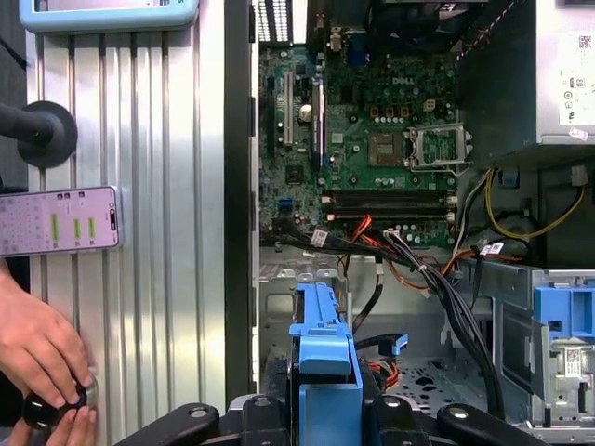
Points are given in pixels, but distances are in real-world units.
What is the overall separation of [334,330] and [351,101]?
0.363 m

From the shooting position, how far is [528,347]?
0.975ft

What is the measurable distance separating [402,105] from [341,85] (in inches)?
3.04

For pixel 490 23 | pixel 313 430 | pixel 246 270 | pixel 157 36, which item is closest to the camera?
pixel 313 430

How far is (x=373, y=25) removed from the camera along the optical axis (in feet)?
1.241

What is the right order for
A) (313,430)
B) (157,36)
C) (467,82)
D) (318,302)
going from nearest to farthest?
(313,430) → (318,302) → (467,82) → (157,36)

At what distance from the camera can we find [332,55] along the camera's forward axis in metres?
0.443

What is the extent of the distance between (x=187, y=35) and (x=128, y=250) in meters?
0.280

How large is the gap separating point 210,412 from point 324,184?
0.363 m

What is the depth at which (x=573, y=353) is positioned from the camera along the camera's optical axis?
29.9 centimetres

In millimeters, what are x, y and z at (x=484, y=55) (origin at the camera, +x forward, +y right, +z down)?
(390, 202, -184)

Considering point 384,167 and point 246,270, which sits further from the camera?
point 384,167

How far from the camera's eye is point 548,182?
43.8 cm

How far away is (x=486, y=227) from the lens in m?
0.448

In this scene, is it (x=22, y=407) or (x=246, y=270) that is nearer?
(x=246, y=270)

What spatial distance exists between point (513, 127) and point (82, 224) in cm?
48.9

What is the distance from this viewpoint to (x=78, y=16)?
438 mm

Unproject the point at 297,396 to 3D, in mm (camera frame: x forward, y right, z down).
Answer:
(127, 0, 59)

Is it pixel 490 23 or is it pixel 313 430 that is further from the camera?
pixel 490 23

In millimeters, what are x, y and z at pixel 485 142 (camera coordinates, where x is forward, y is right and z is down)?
(390, 202, -90)

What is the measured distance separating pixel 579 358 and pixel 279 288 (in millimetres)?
301

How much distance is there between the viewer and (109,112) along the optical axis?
1.516 feet

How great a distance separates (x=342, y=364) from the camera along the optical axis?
0.393ft
